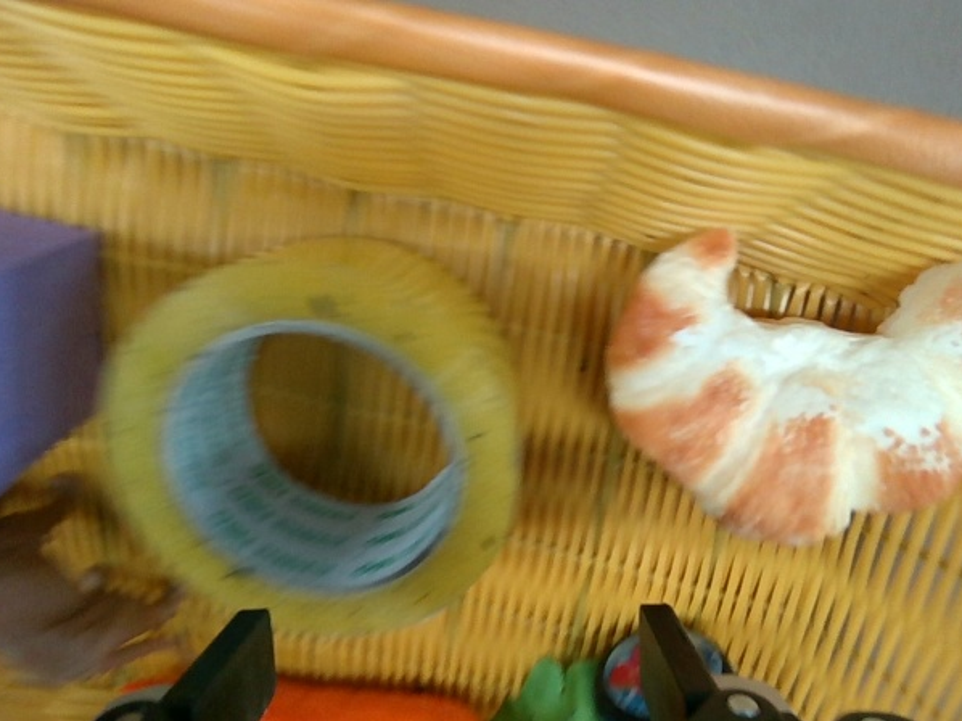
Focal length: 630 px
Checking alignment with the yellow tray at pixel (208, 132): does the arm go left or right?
left

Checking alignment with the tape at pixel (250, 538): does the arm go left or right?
left

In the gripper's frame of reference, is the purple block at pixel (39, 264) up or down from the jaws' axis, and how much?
up 3.6 inches

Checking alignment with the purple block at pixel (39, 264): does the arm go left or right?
left

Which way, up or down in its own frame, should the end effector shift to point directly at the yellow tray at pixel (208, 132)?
up

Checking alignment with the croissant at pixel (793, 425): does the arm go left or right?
right

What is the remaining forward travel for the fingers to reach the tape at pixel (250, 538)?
1.1 inches

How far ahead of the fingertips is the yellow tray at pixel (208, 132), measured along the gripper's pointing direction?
0.6 inches

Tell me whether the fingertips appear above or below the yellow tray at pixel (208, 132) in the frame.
below

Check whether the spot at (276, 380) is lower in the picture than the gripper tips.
no

